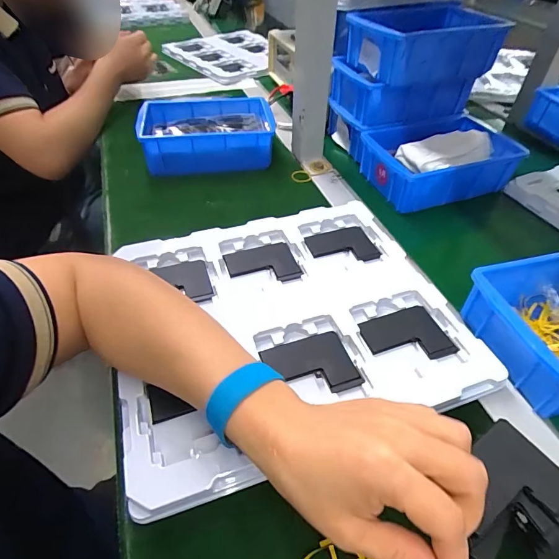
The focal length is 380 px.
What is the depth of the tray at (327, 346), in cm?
38.2
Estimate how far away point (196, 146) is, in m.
0.577
